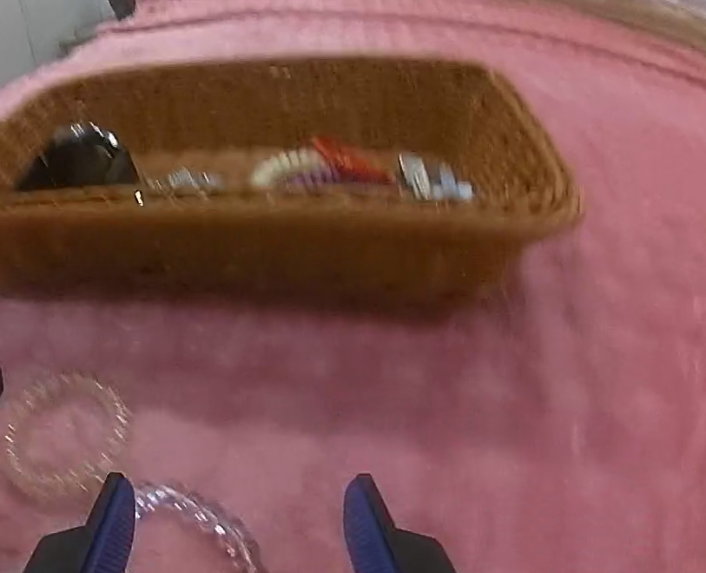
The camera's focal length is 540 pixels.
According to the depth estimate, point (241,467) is fifteen centimetres from the camera.
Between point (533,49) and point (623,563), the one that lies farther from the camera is point (533,49).
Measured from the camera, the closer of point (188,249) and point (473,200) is point (473,200).
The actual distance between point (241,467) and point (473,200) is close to eleven centimetres.
